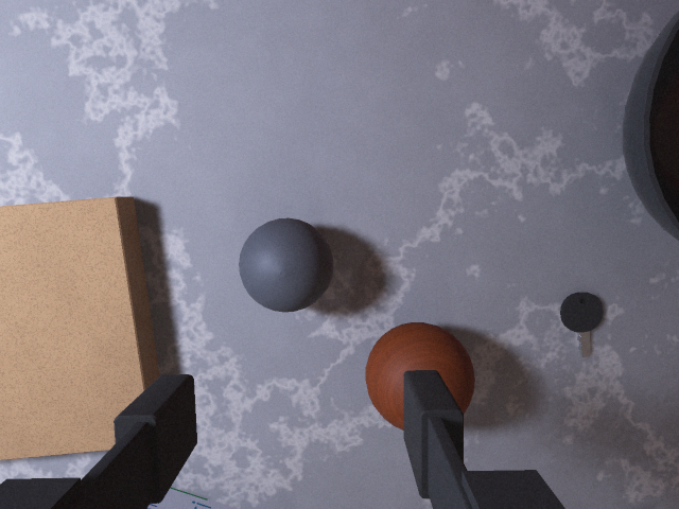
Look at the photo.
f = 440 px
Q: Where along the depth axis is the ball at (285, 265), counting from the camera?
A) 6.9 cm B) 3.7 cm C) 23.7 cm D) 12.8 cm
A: C
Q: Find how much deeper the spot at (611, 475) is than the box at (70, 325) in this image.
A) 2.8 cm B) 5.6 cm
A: B
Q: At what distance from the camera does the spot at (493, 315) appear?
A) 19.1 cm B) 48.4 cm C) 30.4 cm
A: C
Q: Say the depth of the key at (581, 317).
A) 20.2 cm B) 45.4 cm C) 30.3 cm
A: C
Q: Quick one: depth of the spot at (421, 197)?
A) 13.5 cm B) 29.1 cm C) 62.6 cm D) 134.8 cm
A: B
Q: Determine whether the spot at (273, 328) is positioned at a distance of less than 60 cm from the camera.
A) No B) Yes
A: B
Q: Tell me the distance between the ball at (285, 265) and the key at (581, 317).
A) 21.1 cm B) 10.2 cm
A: A
